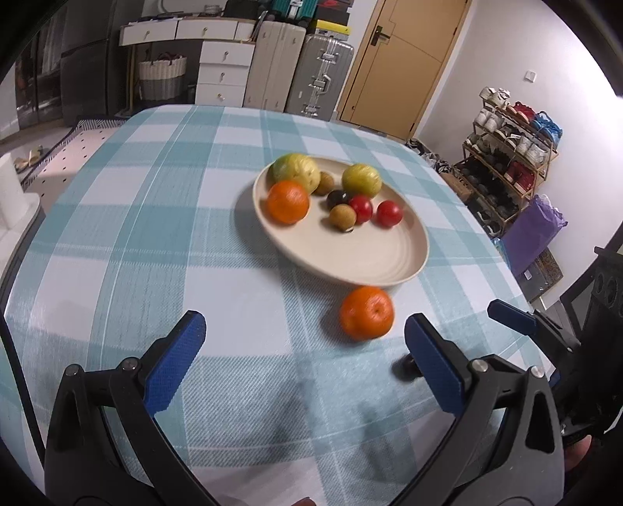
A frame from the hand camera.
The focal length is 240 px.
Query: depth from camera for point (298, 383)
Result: ~0.158 meters
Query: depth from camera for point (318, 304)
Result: ~0.212 meters
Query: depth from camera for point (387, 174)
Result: ~0.459 meters
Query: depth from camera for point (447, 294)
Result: ~0.270 meters
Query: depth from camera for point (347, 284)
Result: ~0.209 meters
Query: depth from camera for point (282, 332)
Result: ~0.184 meters
